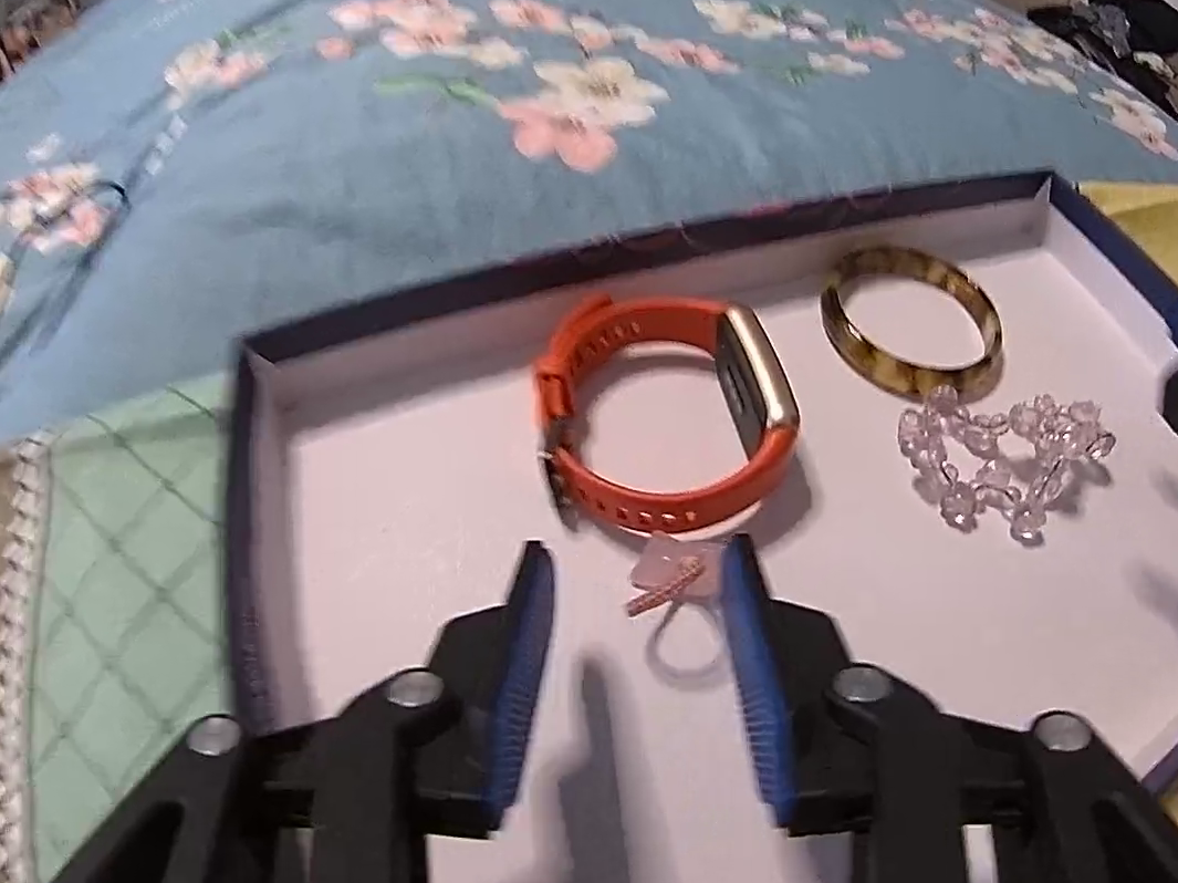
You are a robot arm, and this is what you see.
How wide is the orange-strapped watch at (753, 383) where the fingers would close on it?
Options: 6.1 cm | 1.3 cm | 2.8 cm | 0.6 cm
6.1 cm
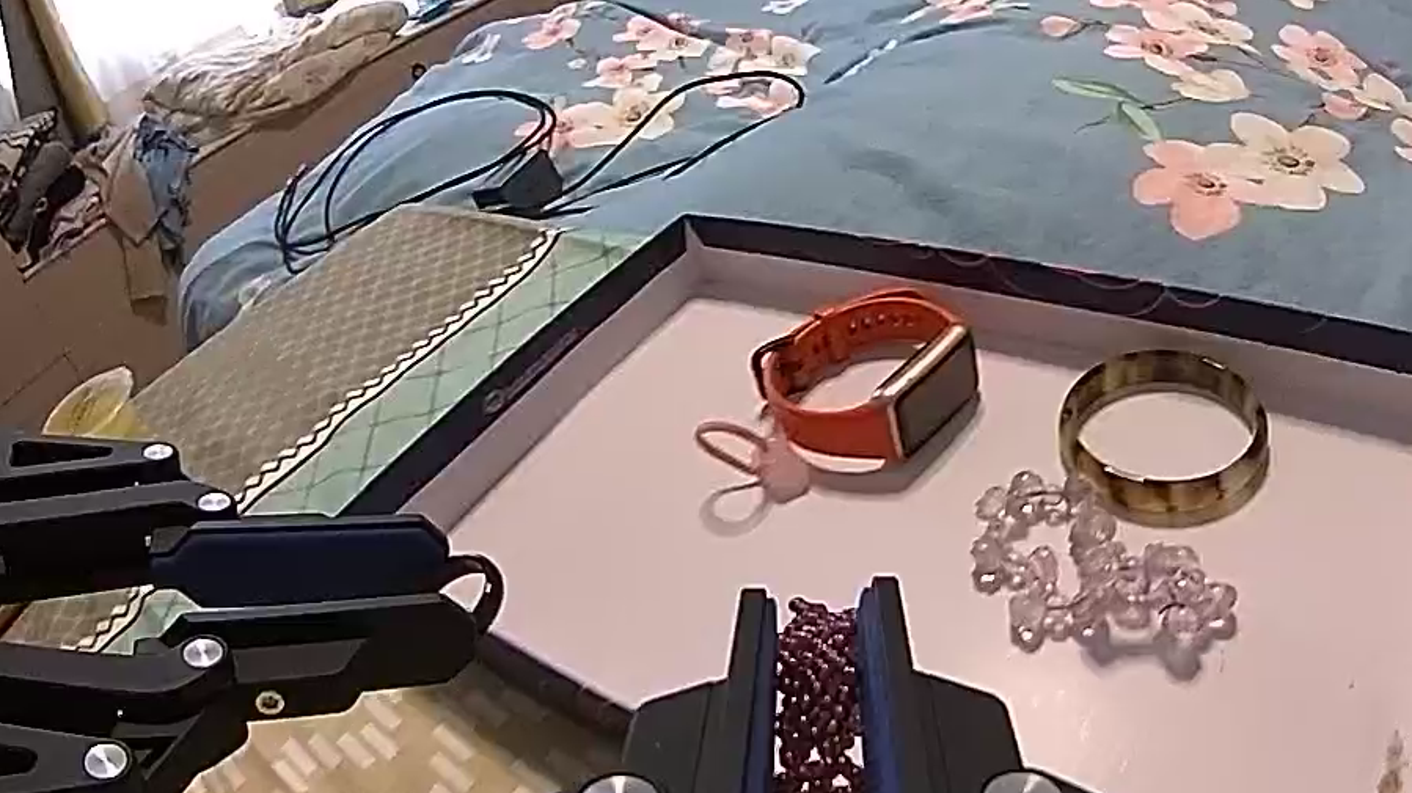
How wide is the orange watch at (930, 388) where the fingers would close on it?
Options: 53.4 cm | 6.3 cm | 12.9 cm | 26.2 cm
6.3 cm
